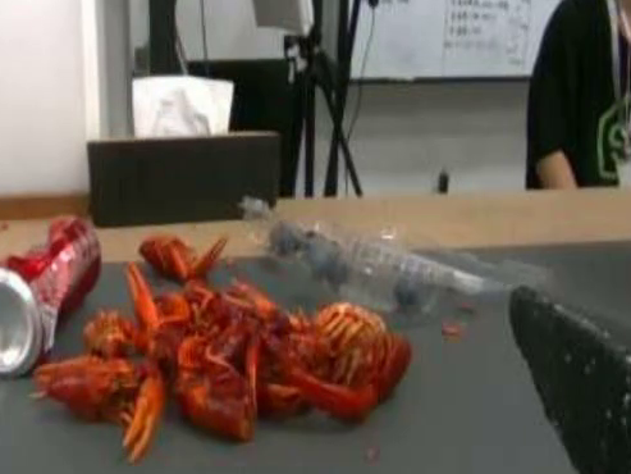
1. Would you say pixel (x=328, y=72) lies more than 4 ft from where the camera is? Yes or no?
yes
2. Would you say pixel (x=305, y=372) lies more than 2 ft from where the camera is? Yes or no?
no
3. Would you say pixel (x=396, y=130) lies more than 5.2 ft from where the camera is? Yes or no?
yes
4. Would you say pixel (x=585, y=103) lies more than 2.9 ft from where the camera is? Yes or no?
yes
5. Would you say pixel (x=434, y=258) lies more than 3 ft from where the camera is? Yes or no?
no
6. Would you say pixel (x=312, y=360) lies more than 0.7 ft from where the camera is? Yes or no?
yes
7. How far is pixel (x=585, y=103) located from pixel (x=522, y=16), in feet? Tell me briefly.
3.1 ft
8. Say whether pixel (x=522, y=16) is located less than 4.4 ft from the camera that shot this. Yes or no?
no
